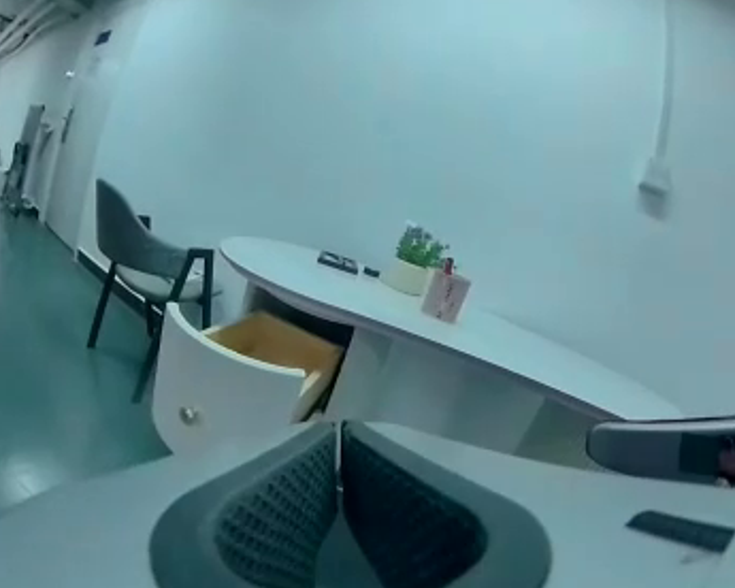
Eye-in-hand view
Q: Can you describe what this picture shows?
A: A tilted, wide-angle view past dark gripper jaws shows a white table with an open drawer, a potted plant and a few small items on top, and a grey chair beside it.
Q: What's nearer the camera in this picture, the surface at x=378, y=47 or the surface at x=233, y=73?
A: surface at x=378, y=47
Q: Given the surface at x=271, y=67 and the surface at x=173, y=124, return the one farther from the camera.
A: surface at x=173, y=124
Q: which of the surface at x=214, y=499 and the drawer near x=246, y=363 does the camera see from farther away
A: drawer near x=246, y=363
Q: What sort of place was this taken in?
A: An indoor room or corridor with pale walls.
